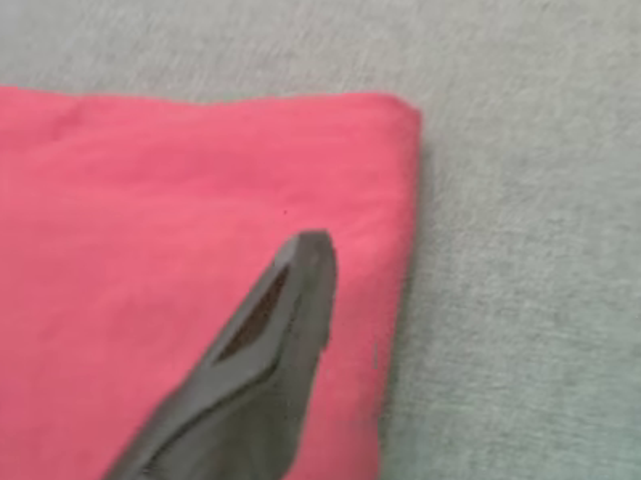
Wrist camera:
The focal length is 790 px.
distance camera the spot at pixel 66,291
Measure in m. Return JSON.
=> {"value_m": 0.171}
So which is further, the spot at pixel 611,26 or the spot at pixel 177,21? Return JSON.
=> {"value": "spot at pixel 177,21"}
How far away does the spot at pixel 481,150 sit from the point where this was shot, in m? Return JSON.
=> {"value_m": 0.197}
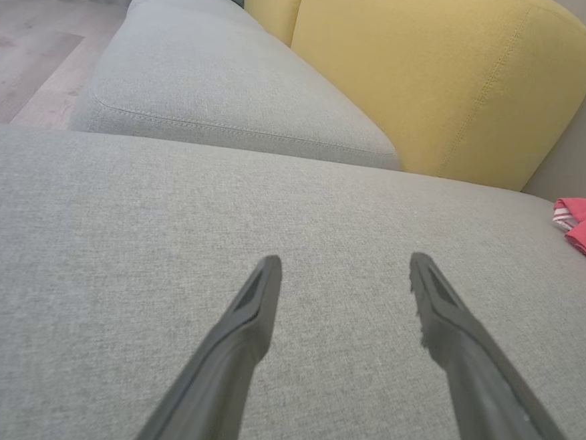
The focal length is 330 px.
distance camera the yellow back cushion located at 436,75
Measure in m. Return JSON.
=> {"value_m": 0.633}
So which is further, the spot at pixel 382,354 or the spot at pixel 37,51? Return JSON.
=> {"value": "spot at pixel 37,51"}
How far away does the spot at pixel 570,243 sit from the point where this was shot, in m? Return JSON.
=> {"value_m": 0.370}
